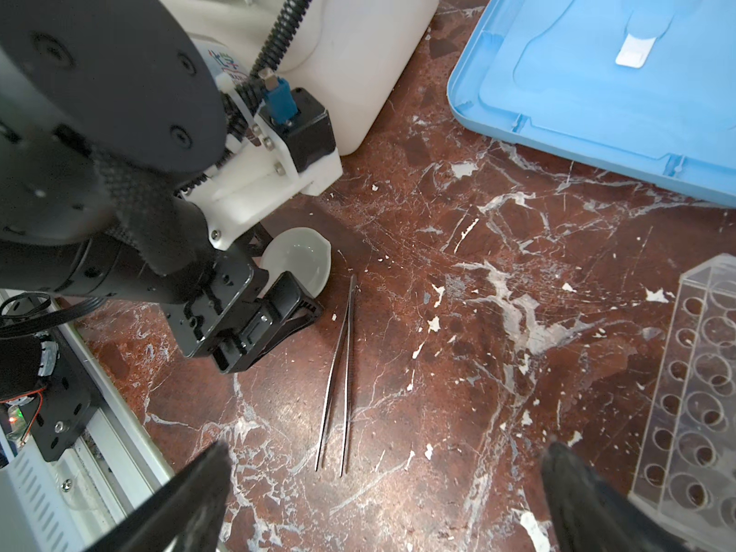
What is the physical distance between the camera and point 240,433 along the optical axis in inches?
10.30

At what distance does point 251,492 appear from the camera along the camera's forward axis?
24.5 centimetres

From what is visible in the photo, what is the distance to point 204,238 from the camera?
0.174 metres

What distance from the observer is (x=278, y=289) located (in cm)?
19.5

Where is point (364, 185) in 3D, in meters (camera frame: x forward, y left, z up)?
(0.287, 0.003, 0.078)

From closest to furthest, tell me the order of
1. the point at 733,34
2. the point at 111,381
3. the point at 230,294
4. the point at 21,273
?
the point at 21,273 → the point at 230,294 → the point at 733,34 → the point at 111,381

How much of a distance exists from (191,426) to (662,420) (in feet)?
1.136

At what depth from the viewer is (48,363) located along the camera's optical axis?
336mm

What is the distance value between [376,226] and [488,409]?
0.159 m

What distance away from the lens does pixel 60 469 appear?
1.017 feet

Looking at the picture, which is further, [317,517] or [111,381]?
[111,381]

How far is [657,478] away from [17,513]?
1.749ft

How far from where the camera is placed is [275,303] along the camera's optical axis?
195mm

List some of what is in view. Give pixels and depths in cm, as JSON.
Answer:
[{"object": "white dish", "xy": [302, 253], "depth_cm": 26.6}]

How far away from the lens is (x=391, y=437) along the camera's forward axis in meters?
0.222

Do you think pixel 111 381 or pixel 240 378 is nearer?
pixel 240 378

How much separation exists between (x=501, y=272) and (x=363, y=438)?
0.153m

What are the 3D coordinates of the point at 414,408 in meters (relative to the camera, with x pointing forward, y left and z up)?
(0.222, -0.034, -0.089)
